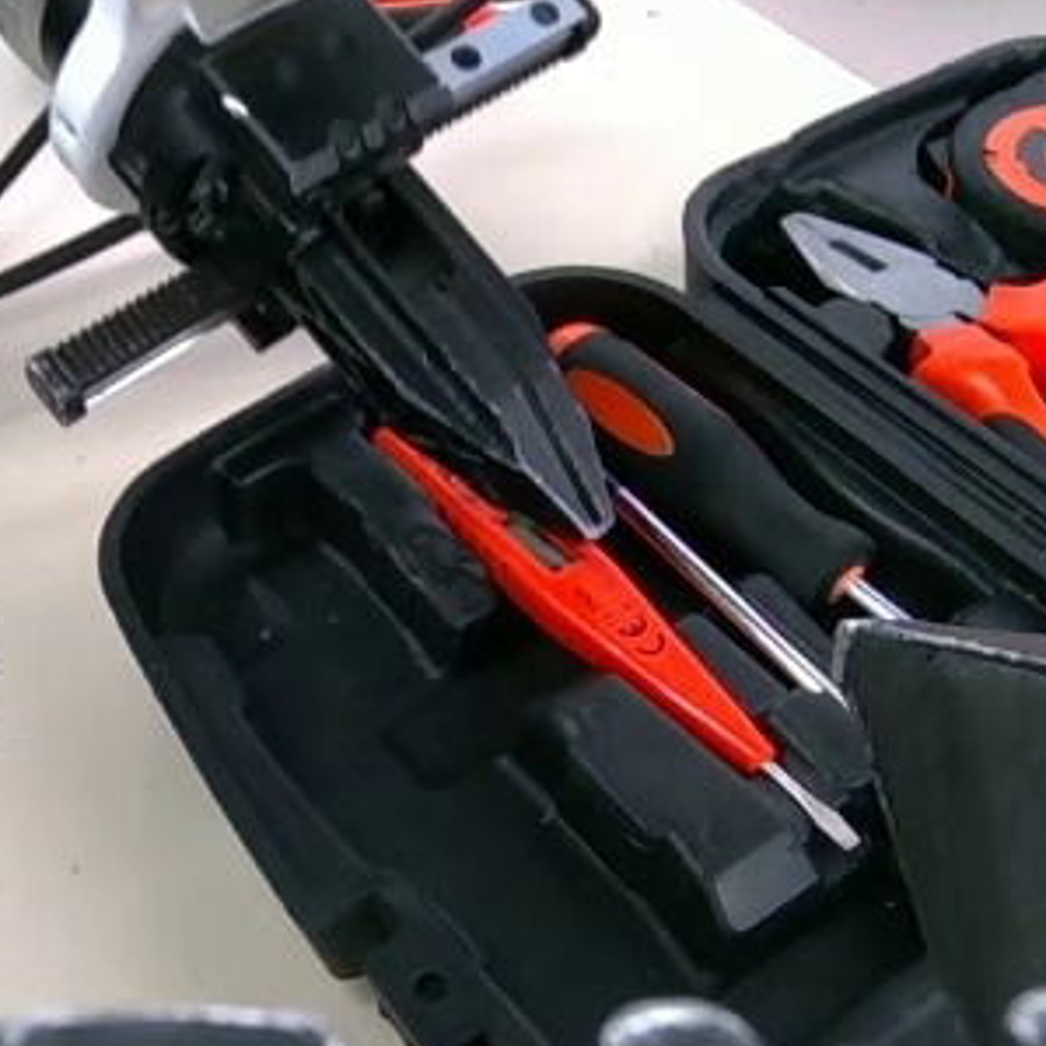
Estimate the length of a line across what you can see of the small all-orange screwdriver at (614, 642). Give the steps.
Physical size ≈ 1.5 cm
Edge pixels: (592, 665), (651, 605)
Apparent size = √((651 - 592)² + (665 - 605)²) = 84 px
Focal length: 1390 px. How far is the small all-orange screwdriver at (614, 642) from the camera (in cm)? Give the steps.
Depth = focal length · physical size / apparent size = 1390 · 1.5 / 84 = 24.8 cm
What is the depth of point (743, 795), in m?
0.221
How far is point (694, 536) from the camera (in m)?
0.264
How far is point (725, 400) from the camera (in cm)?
28.2
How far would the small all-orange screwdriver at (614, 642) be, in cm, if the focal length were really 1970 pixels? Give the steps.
Depth = focal length · physical size / apparent size = 1970 · 1.5 / 84 = 35.2 cm
